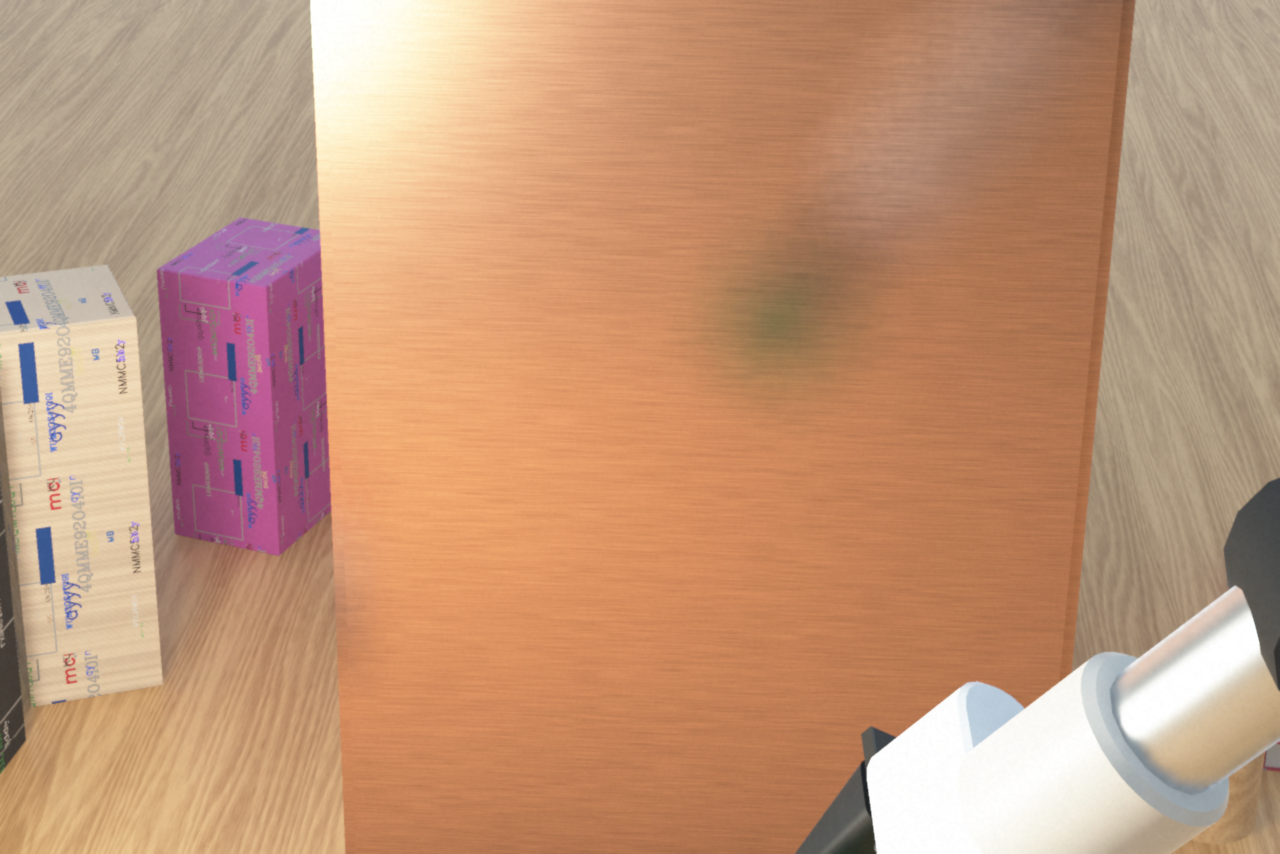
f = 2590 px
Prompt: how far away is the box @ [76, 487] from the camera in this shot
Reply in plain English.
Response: By my estimate, the box @ [76, 487] is 1.27 metres from the camera.

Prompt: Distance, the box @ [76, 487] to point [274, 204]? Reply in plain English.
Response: The estimated distance from point [274, 204] to the box @ [76, 487] is 0.75 metres.

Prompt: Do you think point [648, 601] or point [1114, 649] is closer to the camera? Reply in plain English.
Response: In the comparison between point [648, 601] and point [1114, 649], the closer to the camera is point [648, 601].

